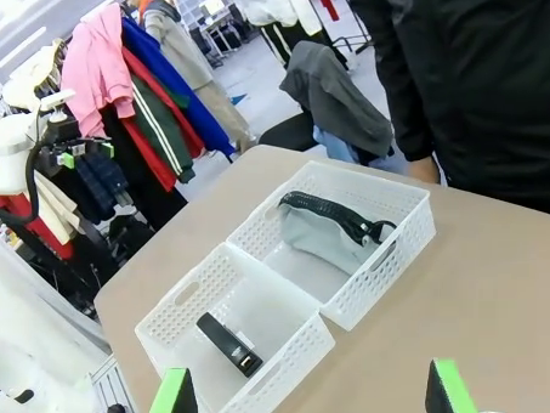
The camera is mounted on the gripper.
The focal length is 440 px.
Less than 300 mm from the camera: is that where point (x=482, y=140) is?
No
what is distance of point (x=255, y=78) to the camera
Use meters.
5.442
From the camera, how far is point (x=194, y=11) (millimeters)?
6004
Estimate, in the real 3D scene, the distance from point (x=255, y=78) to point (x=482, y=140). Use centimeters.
509.2
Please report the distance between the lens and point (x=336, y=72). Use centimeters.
209.3
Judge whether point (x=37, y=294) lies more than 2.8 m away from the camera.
No
